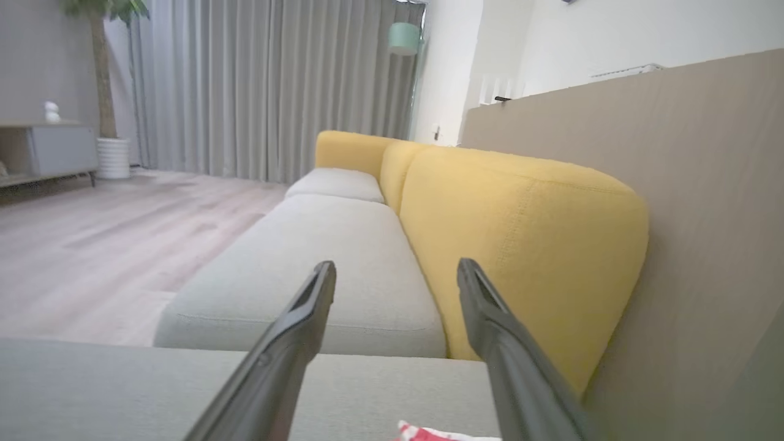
For the lamp, the width is 0.3 meters.
As for the yellow backrest at x=546, y=219 and the lamp, the farther away is the lamp.
Straight-line distance, the lamp at x=404, y=32 to the yellow backrest at x=546, y=219: 2.9 meters.
